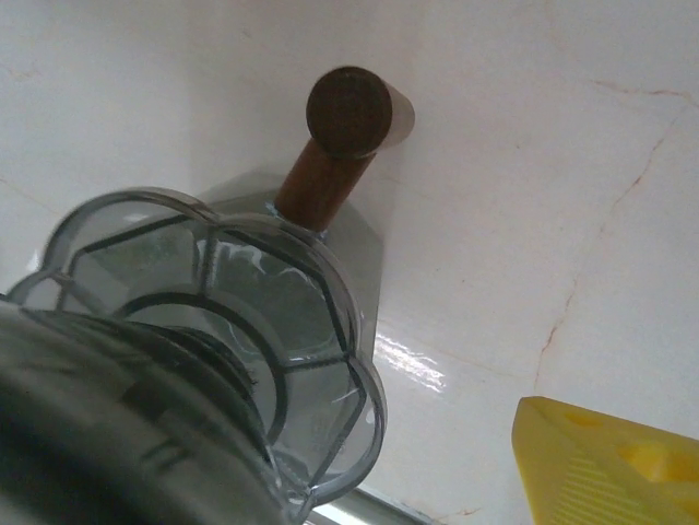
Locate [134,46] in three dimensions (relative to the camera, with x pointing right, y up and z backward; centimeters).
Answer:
(-9.0, 9.1, -18.0)

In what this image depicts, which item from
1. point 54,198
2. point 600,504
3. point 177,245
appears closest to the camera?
point 600,504

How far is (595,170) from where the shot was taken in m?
0.18

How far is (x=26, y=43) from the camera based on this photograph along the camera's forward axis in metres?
0.18

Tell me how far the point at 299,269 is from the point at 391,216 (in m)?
0.10

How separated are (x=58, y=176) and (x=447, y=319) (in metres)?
0.19

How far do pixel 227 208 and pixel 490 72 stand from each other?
0.412ft

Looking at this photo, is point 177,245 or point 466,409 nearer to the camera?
point 177,245

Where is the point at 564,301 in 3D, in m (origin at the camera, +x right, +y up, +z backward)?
(0.098, -0.017, -0.193)

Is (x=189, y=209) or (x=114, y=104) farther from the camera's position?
(x=114, y=104)

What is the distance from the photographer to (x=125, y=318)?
0.10 m

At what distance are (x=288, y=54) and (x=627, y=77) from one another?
135 mm

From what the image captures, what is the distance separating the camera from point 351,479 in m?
0.11

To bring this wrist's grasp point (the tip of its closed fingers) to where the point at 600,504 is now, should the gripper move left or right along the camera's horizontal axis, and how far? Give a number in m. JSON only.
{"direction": "right", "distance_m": 0.036}

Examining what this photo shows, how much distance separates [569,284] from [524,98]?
0.272 ft

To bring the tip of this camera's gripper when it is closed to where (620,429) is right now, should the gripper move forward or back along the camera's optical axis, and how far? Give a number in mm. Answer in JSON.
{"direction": "back", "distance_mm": 20}

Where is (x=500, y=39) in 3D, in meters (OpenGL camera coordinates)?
(0.060, 0.088, -0.168)

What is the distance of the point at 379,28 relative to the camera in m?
0.17

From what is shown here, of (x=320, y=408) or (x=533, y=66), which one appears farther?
(x=533, y=66)

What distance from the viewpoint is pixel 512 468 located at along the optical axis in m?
0.22

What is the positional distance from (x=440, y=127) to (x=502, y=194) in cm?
3.9

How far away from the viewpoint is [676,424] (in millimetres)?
203

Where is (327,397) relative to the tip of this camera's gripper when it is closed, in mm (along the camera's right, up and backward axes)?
(-6, 1, -9)

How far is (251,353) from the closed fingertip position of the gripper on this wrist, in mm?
27

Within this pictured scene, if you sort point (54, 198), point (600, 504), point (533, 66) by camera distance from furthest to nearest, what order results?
1. point (54, 198)
2. point (533, 66)
3. point (600, 504)

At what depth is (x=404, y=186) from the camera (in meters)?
0.19

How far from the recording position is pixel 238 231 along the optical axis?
95mm
